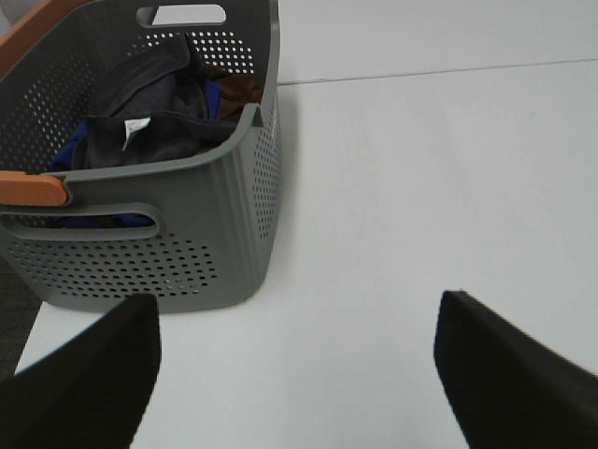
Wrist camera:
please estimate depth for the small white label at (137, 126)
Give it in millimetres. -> 457
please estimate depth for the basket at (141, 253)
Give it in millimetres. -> 372
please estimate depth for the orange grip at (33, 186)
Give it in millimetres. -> 306
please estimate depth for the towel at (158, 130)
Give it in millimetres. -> 474
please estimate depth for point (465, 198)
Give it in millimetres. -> 532
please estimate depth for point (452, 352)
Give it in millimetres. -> 110
